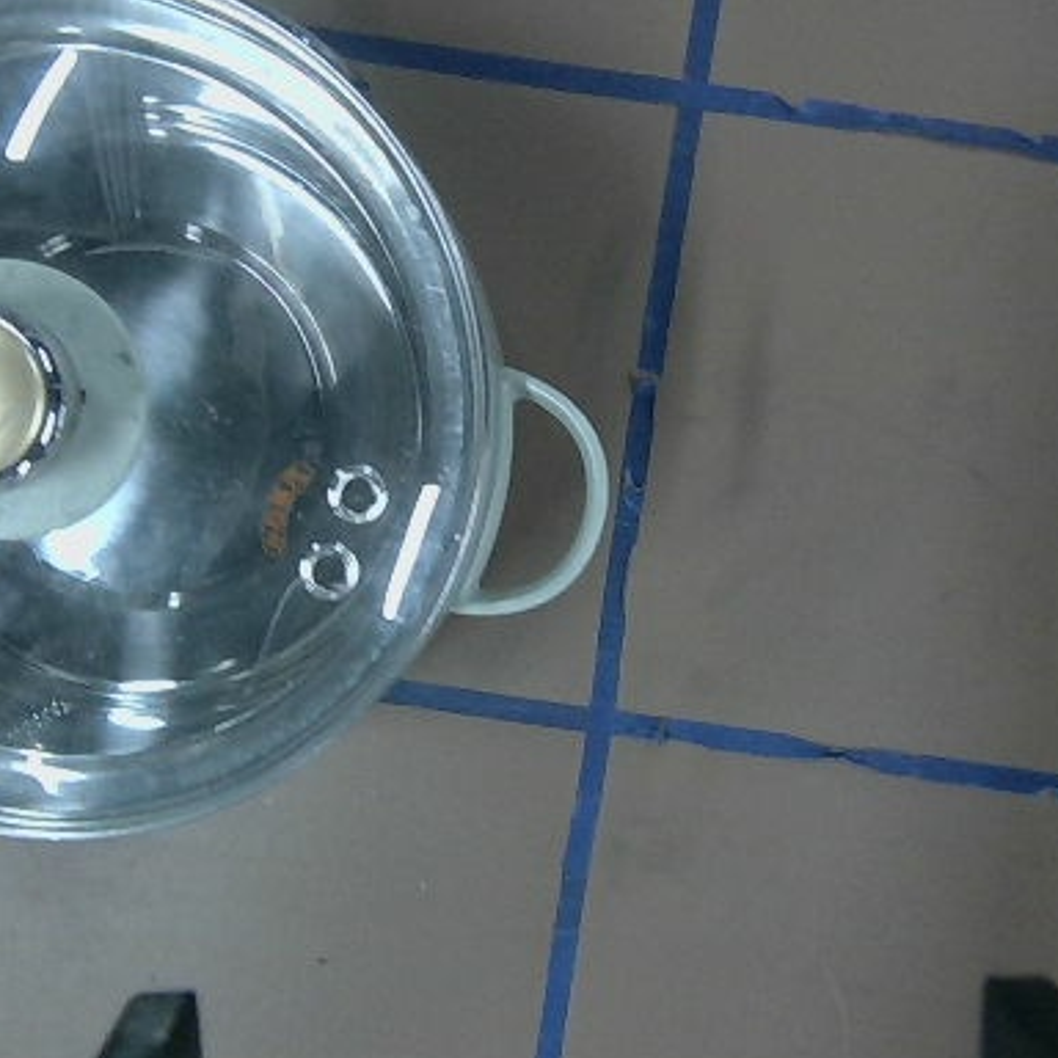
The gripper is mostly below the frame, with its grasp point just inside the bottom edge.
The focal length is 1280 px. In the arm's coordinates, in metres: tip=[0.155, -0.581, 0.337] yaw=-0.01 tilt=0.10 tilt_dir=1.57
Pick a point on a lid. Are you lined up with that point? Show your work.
Lid: pixel (56, 370)
Where the gripper would land: (524, 686)
Offset right in the picture ≈ -0.109 m
Offset up in the picture ≈ 0.099 m
Picture right, in the arm's axes = (cos(yaw), sin(yaw)) = (cos(-0.01), sin(-0.01)) = (1.000, -0.010)
Picture up, in the arm's axes = (-sin(yaw), cos(yaw)) = (0.010, 1.000)
Move = offset right · picture right + offset up · picture up = -0.109 · (1.000, -0.010) + 0.099 · (0.010, 1.000) = (-0.108, 0.100) m
Goal = tip + move = (0.155, -0.581) + (-0.108, 0.100) = (0.047, -0.481) m
Length of the move = √((-0.108)² + 0.100²) = 0.147 m
Lined up (within 0.02 m)? 0.147 ≥ 0.02, so no
